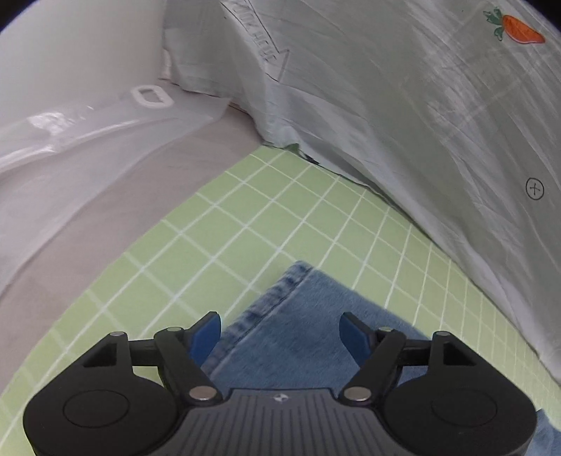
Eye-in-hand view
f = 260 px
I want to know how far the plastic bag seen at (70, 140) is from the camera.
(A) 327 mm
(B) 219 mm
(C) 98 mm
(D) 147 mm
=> B
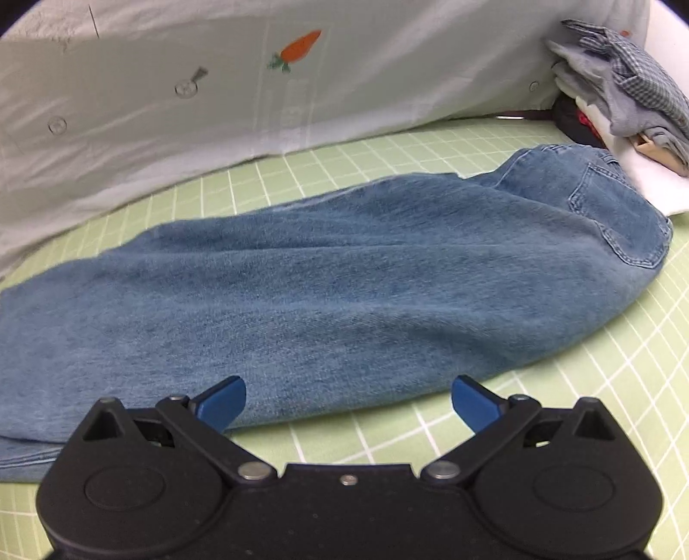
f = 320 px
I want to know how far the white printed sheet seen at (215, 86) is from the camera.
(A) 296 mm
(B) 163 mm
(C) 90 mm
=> A
